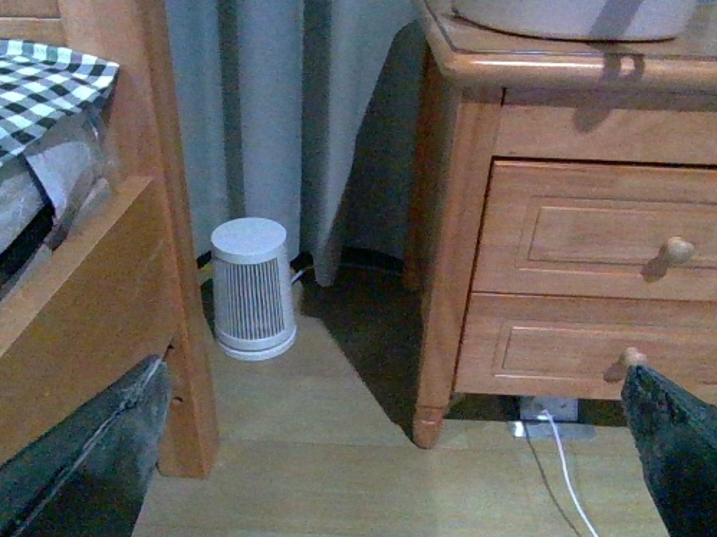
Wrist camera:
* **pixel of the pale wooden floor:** (345, 484)
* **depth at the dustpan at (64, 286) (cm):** dustpan not found
